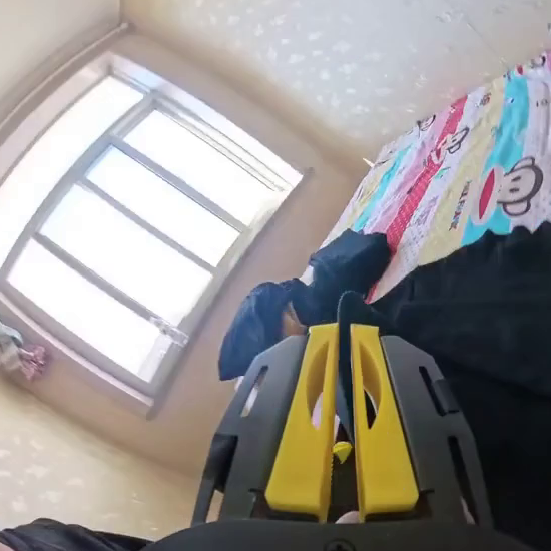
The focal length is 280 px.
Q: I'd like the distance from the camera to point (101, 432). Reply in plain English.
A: Estimated at 4.5ft.
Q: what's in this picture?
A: A tilted view of a room with a bright window, a gripper with yellow fingers by some dark cloth, and a colorful monkey-print fabric on the right.
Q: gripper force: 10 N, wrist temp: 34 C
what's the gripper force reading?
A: The gripper force reads 10 N.
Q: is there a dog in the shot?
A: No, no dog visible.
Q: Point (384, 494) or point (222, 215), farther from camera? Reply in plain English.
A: That's point (222, 215).
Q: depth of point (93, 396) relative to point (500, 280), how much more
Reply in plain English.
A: Close to 3.6ft.
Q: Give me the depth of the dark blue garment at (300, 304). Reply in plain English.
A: Close to 2.6ft.
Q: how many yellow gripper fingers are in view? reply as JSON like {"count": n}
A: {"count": 2}
